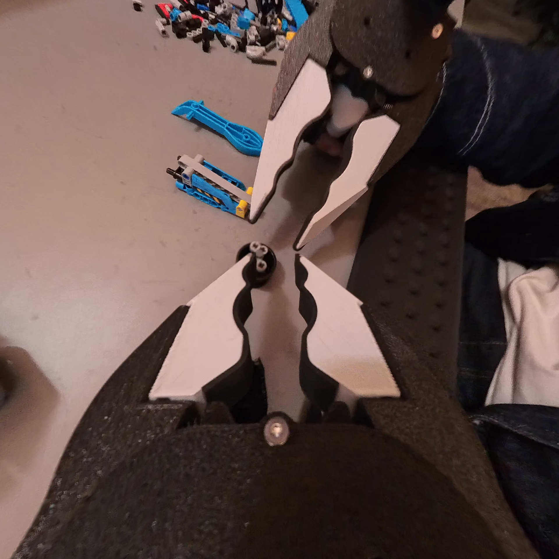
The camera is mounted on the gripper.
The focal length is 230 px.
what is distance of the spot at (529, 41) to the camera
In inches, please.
roughly 98.9 in

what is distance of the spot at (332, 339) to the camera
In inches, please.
roughly 3.1 in

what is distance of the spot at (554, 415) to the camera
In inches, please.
roughly 6.6 in

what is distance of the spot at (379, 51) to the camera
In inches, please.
roughly 5.4 in

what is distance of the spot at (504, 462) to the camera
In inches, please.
roughly 8.3 in

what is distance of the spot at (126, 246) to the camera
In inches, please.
roughly 7.0 in

